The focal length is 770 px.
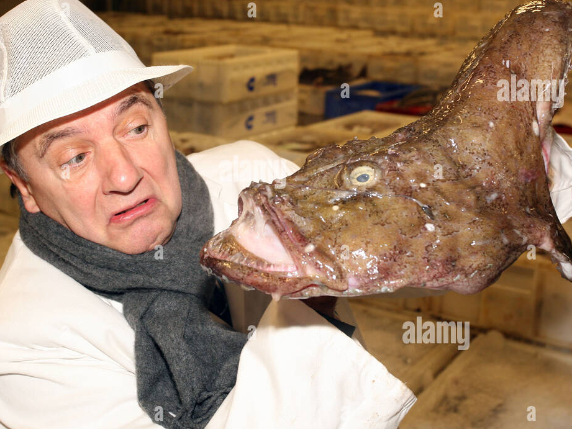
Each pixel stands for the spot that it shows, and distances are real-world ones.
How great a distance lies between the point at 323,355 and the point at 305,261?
1.42ft

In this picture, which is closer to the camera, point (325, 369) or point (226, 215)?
point (325, 369)

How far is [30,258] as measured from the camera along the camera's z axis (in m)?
1.98

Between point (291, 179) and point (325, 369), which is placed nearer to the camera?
point (291, 179)

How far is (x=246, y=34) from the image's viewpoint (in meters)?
11.6

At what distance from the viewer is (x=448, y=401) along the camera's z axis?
10.1ft

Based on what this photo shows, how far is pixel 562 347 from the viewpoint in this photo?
345cm

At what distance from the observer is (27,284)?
6.21 ft

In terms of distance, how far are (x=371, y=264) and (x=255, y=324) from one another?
1.07 m

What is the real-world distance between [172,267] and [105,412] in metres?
0.43

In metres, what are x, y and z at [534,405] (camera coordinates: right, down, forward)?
(0.96, 0.74, 3.04)

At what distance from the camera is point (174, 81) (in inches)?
83.5

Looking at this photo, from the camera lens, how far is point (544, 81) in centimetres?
135

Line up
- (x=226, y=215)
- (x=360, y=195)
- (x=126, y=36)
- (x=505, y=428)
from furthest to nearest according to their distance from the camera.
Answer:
(x=126, y=36) > (x=505, y=428) > (x=226, y=215) > (x=360, y=195)

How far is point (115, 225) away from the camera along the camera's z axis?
1.83 metres

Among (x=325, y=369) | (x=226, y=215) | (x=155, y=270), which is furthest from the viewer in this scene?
(x=226, y=215)

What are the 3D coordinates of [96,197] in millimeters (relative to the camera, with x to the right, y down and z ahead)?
(-443, -39, 1779)

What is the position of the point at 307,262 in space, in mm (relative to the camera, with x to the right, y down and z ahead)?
(33, 75, 1194)

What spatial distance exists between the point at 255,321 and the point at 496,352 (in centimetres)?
157

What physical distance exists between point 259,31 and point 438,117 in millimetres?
10814

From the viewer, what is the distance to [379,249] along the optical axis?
4.03 ft

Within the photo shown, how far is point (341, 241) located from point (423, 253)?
0.45 feet

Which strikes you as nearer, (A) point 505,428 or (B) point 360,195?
(B) point 360,195
